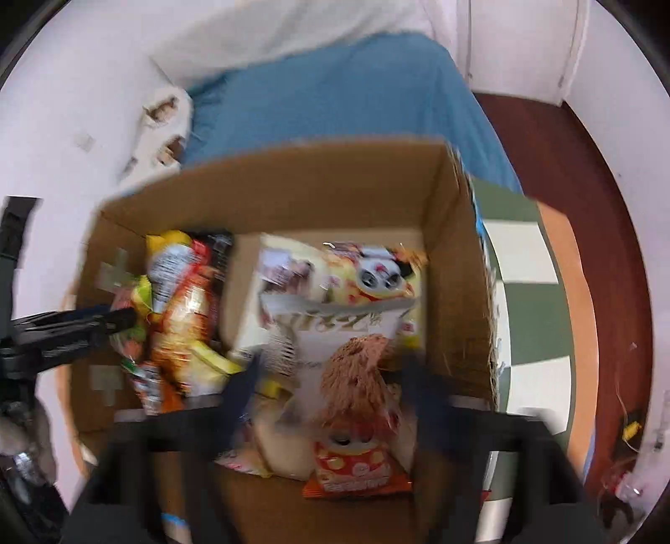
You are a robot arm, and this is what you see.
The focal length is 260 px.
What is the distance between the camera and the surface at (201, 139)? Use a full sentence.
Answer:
The surface at (201, 139) sits 33.8 inches from the camera.
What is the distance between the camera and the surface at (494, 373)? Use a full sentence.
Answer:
The surface at (494, 373) sits 3.7 inches from the camera.
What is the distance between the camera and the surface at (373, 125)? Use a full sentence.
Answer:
The surface at (373, 125) sits 23.8 inches from the camera.
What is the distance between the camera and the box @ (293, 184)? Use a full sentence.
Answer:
The box @ (293, 184) sits 6.9 inches from the camera.
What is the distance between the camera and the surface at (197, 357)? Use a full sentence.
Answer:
The surface at (197, 357) sits 7.8 inches from the camera.
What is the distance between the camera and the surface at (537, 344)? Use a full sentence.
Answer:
The surface at (537, 344) sits 7.1 inches from the camera.
